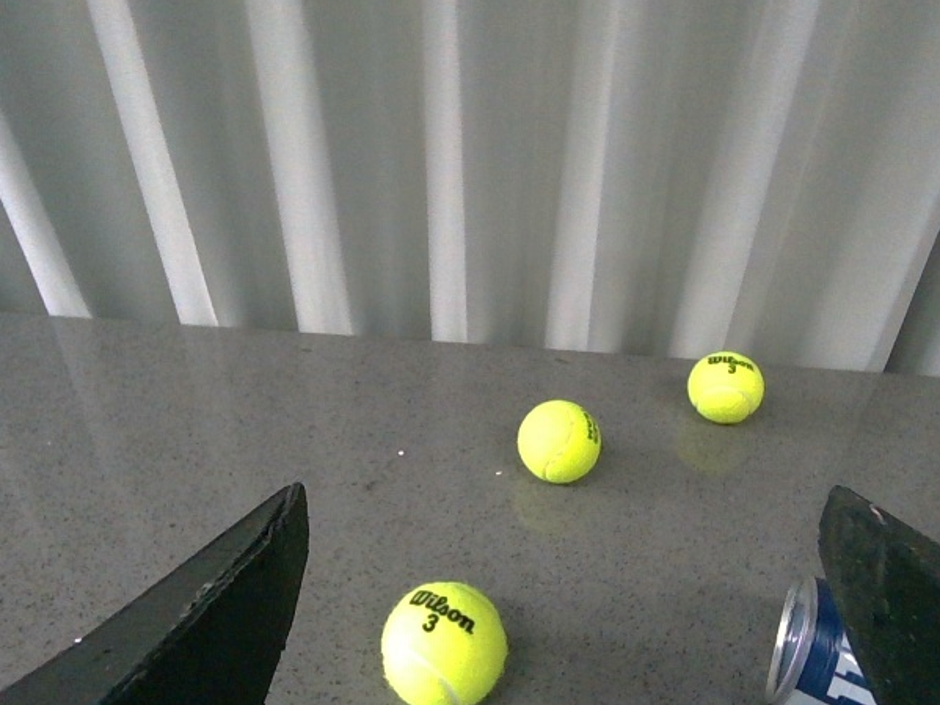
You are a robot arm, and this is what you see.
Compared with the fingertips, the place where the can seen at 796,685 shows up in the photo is lower.
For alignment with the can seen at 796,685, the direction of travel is right.
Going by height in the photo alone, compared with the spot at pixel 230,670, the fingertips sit higher.
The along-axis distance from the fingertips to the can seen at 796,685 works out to 11.2 cm.
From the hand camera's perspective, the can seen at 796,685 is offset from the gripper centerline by 21.5 cm down.
